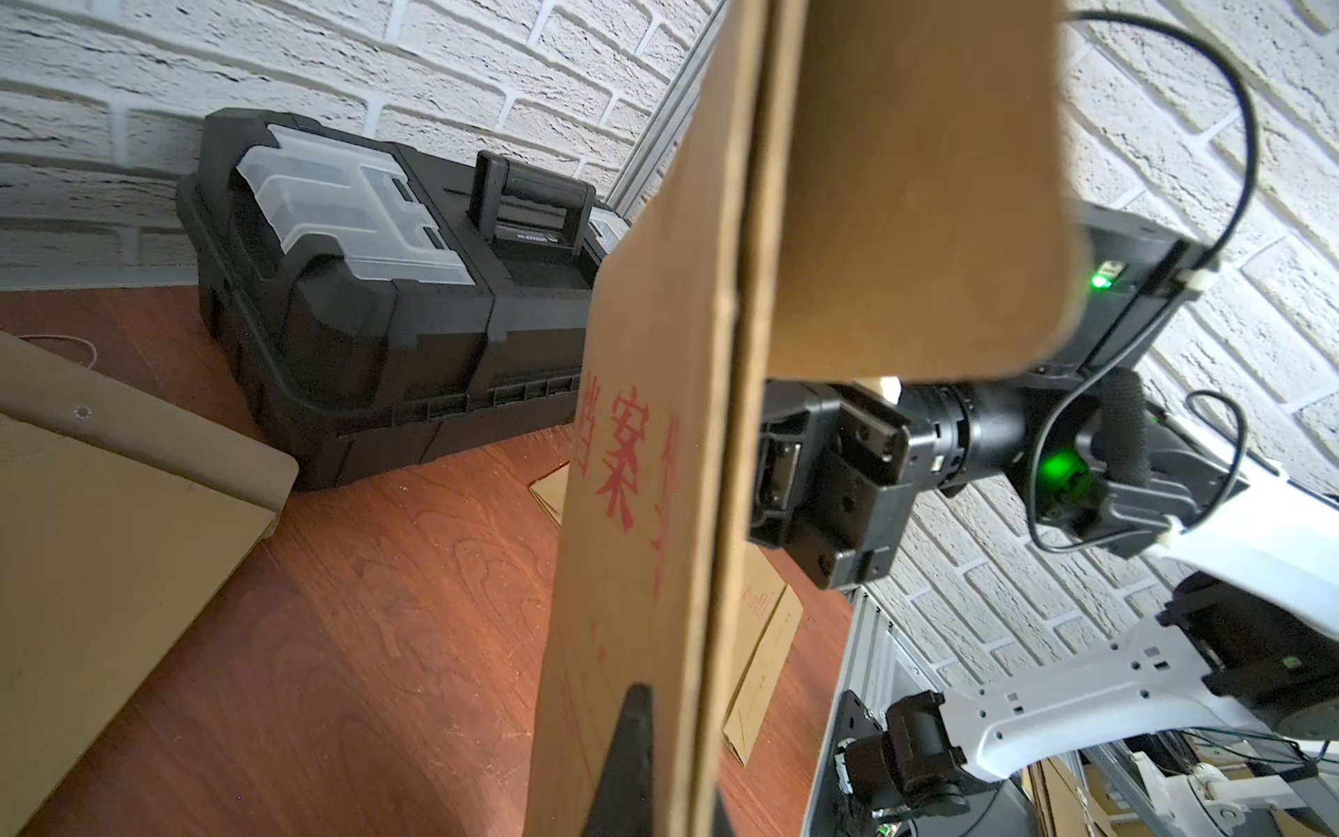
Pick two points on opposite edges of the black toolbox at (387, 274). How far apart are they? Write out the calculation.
Real span: about 25.3 cm
Opposite edges: (347, 483), (413, 148)
Span in the image = sqrt((413 - 347)^2 + (483 - 148)^2) = 341 px
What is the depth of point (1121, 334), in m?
0.217
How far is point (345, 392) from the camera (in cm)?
29.2
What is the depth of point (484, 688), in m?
0.355
